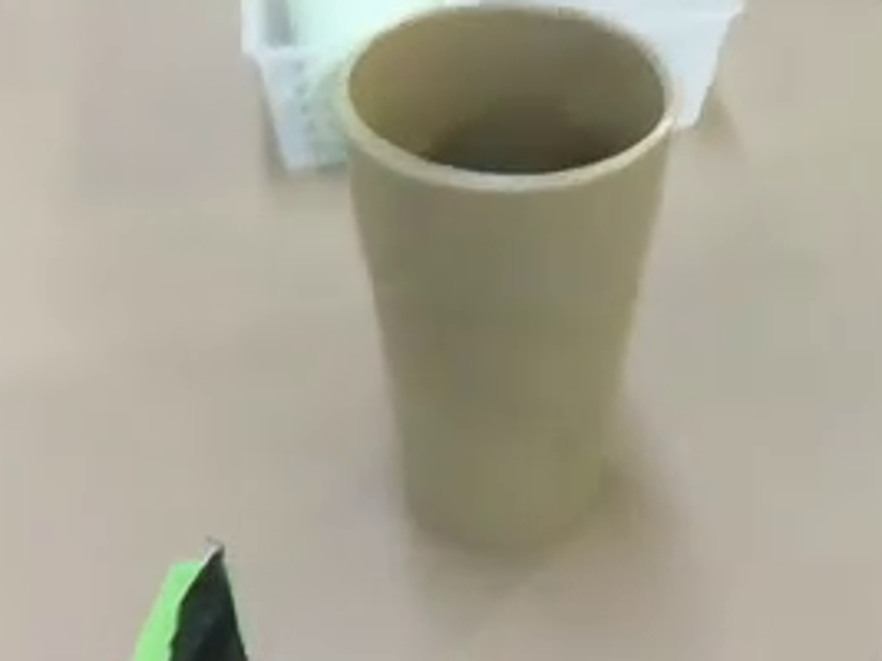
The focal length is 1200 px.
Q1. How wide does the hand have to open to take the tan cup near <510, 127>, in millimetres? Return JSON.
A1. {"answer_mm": 69}

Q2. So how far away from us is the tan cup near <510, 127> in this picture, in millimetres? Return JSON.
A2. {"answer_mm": 352}

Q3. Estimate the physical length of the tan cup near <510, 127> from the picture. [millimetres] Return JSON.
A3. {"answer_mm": 168}

